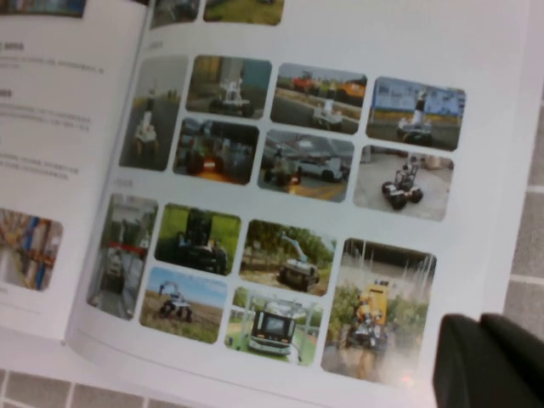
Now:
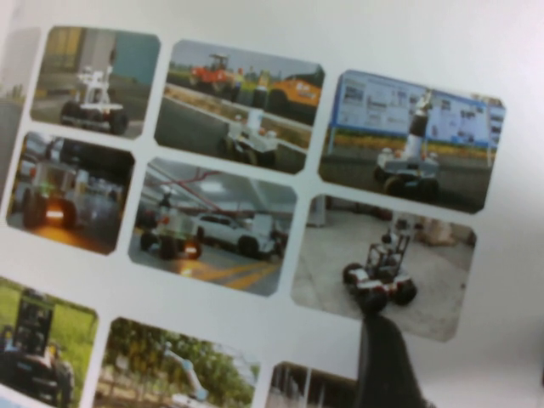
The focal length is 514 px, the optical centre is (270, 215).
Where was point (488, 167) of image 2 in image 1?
[458, 126]
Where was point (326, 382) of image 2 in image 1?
[374, 247]
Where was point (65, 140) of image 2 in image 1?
[213, 122]
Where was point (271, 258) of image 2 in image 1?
[341, 181]
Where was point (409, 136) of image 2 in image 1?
[415, 111]
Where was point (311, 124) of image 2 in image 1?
[361, 106]
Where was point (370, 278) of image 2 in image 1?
[397, 189]
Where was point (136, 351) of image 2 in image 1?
[264, 238]
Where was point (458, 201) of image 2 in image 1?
[443, 145]
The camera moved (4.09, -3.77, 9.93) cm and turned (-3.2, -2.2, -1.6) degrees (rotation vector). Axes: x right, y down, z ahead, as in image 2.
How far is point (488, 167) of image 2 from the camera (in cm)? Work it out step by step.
Match in image 1: (458, 126)
Lens distortion: small
With the camera's turn undone = (458, 126) rotated by (3.2, 2.2, 1.6) degrees = (486, 100)
Disparity in y = 100 − 167 = -67 px
Pixels from centre = 100 − 215 = -115 px
Depth = (focal length × move down − pixels from centre × move ahead) / disparity = (514 × (-3.77) − (-115) × 9.93) / (-67) = (-1937.78 − (-1141.95)) / (-67) = -795.83 / (-67) = 11.9 cm
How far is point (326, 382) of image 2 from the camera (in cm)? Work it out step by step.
Match in image 1: (374, 247)
Lens distortion: small
With the camera's turn undone = (374, 247) rotated by (3.2, 2.2, 1.6) degrees = (394, 222)
Disparity in y = 222 − 382 = -160 px
Pixels from centre = 222 − 215 = 7 px
Depth = (focal length × move down − pixels from centre × move ahead) / disparity = (514 × (-3.77) − 7 × 9.93) / (-160) = (-1937.78 − 69.51) / (-160) = -2007.29 / (-160) = 12.5 cm
